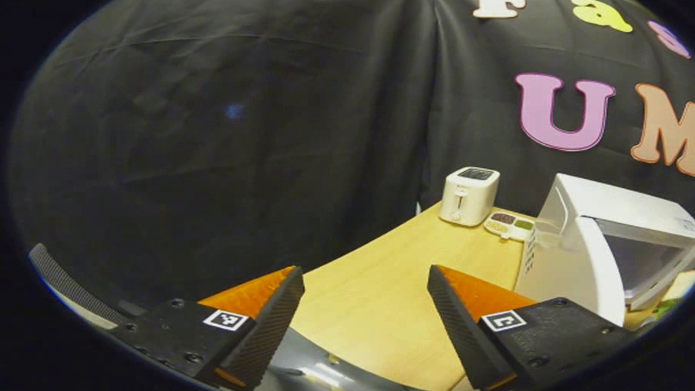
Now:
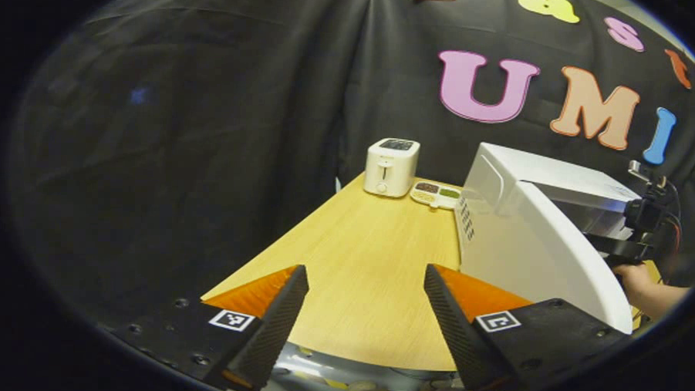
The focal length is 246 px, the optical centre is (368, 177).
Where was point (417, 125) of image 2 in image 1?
[500, 154]
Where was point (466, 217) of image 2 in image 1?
[531, 250]
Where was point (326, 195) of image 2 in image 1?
[402, 220]
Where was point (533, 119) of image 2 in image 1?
[614, 146]
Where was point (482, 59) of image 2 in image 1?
[558, 81]
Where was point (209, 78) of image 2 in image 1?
[292, 104]
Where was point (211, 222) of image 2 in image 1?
[288, 233]
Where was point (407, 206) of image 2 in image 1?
[478, 235]
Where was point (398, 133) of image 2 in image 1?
[480, 162]
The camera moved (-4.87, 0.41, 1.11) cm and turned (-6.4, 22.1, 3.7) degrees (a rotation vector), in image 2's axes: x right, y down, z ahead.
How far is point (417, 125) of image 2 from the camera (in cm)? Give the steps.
In image 1: (500, 154)
Lens distortion: too large to triangulate
Depth by eye ≈ 81.3 cm
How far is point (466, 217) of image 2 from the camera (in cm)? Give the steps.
In image 1: (531, 250)
Lens distortion: too large to triangulate
Depth by eye ≈ 49.4 cm
